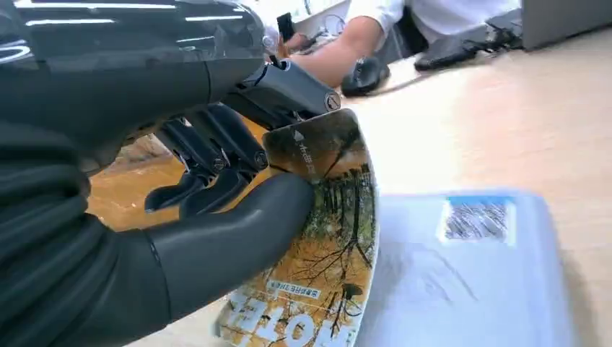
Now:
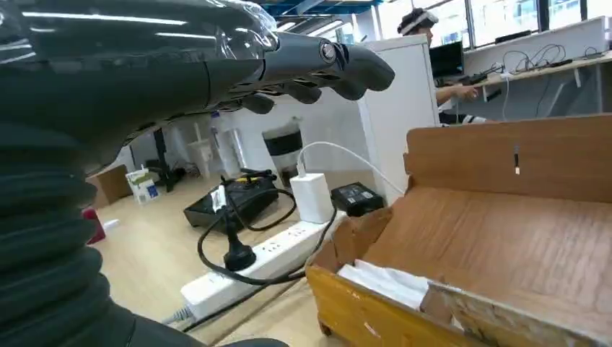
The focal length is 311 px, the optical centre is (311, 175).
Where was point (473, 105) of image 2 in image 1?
hidden
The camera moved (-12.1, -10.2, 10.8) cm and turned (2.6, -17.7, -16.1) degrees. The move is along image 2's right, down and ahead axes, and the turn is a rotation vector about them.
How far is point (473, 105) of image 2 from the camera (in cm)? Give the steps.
Same point in image 1: hidden, so can't triangulate
Depth by eye ≈ 222.5 cm
